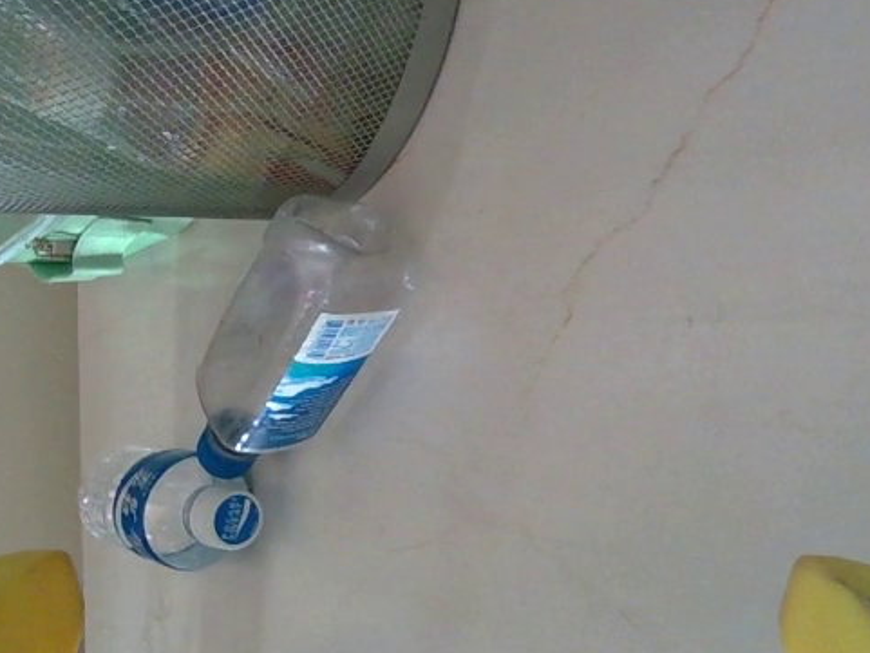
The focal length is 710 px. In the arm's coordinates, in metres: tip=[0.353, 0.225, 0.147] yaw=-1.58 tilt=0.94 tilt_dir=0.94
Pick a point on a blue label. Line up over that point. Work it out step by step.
Blue label: at (313, 389)
Spot straight below the gripper: (813, 472)
Gap right in the image ≈ -0.186 m
Gap up in the image ≈ 0.014 m
Image right, in the arm's axes = (cos(yaw), sin(yaw)) = (cos(-1.58), sin(-1.58)) = (-0.009, -1.000)
Image up, in the arm's axes = (-sin(yaw), cos(yaw)) = (1.000, -0.009)
Move = gap right × image right + gap up × image up = -0.186 × (-0.009, -1.000) + 0.014 × (1.000, -0.009) = (0.016, 0.186) m
Target = tip + move = (0.353, 0.225) + (0.016, 0.186) = (0.369, 0.411) m
Distance to move = √(0.016² + 0.186²) = 0.187 m
Lined up already (within 0.02 m)? 0.187 ≥ 0.02, so no
